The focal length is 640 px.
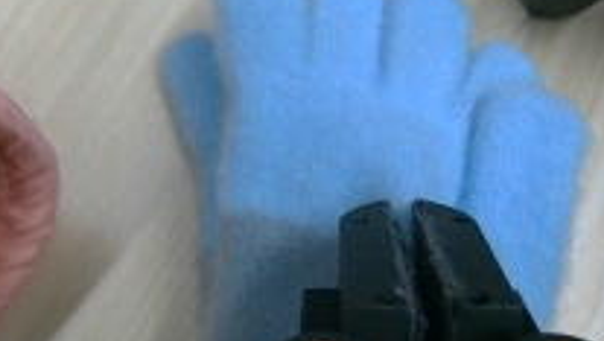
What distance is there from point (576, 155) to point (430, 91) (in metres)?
0.035

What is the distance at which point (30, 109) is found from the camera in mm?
147

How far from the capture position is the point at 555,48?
0.172 m

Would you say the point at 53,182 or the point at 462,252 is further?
the point at 53,182

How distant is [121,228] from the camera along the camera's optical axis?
13.8cm

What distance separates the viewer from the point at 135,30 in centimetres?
15.9

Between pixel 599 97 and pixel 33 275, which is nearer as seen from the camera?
pixel 33 275

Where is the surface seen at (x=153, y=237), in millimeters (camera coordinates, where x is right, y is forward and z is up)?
(-32, 137, -15)

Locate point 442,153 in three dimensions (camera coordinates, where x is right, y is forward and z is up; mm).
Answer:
(29, 130, 3)

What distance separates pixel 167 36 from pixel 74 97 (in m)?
0.027

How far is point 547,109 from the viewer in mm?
134

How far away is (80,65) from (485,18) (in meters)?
0.105

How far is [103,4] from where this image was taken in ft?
0.527

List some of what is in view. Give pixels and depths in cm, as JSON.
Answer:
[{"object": "fuzzy light-blue knit glove", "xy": [372, 112], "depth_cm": 13.1}]

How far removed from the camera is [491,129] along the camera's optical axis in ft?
0.433

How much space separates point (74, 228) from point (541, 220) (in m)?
0.097

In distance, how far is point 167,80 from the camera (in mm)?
154

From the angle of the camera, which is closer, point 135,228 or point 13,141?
point 13,141
